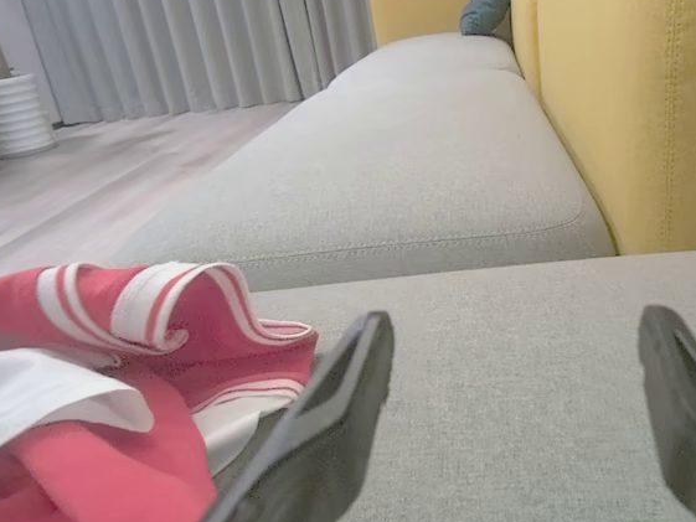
Please tell me the depth of pixel (209, 101) as seen from the camera.
Around 160.0 inches.

pixel (245, 40) vs pixel (545, 429), which is further away
Pixel (245, 40).

I want the depth gap: how far behind pixel (640, 482) is pixel (400, 113)?
Around 33.0 inches.

Please tell me the depth of pixel (139, 102) as seen from the camera.
Around 163.0 inches.

depth of pixel (583, 512)
Around 8.4 inches.

